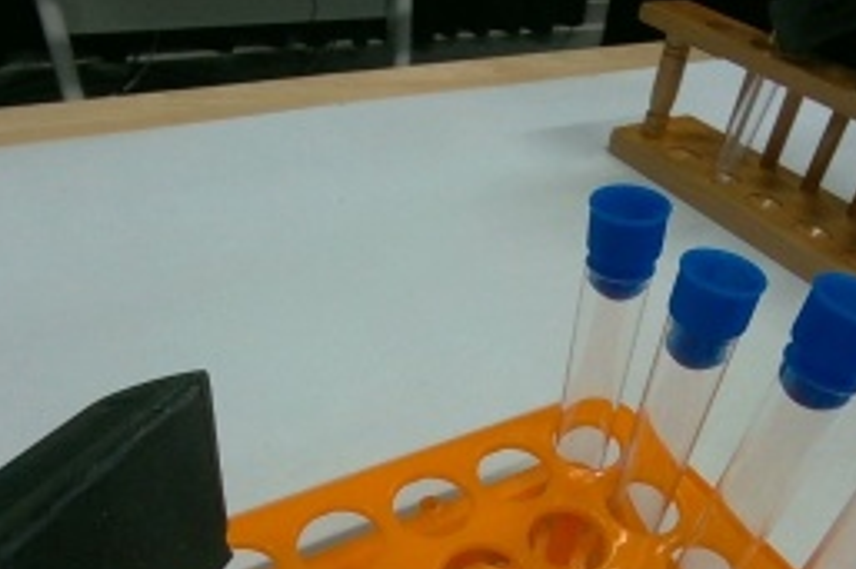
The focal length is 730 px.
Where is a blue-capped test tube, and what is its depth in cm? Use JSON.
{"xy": [721, 284], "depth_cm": 13.0}
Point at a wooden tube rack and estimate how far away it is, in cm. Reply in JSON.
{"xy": [814, 231], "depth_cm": 36.8}
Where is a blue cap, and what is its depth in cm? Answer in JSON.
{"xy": [851, 321], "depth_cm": 11.3}
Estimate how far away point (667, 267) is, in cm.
35.0
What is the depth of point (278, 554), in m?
0.151
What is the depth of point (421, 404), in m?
0.260
